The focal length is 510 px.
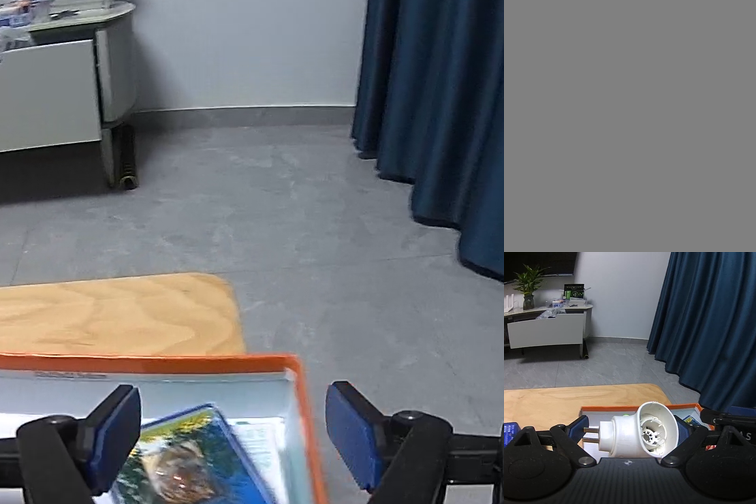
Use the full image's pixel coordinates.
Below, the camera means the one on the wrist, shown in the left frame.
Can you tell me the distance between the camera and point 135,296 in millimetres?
324

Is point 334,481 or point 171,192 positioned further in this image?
point 171,192

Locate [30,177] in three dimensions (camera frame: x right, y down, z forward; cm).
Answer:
(-56.6, -19.5, 122.1)

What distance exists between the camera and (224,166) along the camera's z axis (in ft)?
4.257

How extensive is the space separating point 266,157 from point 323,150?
16.9cm

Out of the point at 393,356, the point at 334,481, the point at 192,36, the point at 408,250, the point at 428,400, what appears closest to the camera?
the point at 334,481

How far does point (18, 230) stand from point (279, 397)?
960 mm

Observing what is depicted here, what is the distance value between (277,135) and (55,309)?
122.7 centimetres

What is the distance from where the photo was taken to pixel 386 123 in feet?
3.992

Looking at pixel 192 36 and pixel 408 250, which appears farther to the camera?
pixel 192 36

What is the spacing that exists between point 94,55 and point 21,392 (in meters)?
0.869

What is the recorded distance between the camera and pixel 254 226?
41.92 inches

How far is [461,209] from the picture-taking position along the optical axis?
3.408ft

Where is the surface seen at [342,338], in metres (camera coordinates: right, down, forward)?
(0.145, 0.137, 0.804)

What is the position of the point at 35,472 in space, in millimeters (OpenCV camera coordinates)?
(-34, 35, 70)

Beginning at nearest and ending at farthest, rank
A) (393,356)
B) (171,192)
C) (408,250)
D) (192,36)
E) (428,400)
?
(428,400) → (393,356) → (408,250) → (171,192) → (192,36)

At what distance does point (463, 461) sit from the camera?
3.29 inches

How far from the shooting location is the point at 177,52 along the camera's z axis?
1343 mm

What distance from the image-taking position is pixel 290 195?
1.186 m

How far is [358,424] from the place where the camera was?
106 mm

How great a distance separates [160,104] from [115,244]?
59.8cm

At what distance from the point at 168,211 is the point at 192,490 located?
971 millimetres
